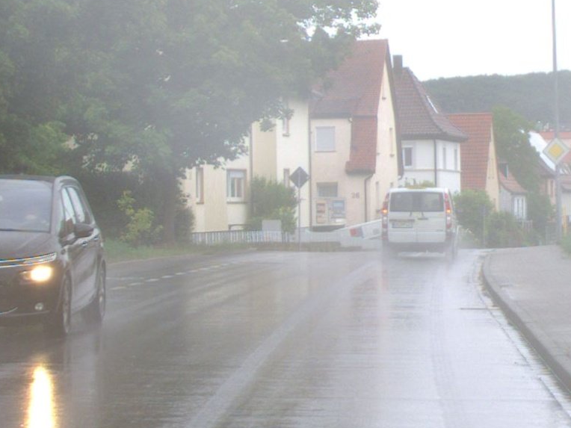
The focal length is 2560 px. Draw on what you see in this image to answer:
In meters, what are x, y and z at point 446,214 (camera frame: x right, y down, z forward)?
(4.05, 0.01, 64.29)

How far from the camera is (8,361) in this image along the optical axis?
25.6 m

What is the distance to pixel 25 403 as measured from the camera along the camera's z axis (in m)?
25.6

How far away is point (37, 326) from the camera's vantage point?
26.4 meters

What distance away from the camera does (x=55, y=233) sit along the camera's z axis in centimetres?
2580

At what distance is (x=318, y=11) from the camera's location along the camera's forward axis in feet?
217

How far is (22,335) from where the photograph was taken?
25283mm

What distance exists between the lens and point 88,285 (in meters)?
25.8

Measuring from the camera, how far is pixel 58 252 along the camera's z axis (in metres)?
25.7

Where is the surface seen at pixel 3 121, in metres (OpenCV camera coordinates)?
(-3.88, -1.26, 35.47)

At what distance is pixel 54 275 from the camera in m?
25.6
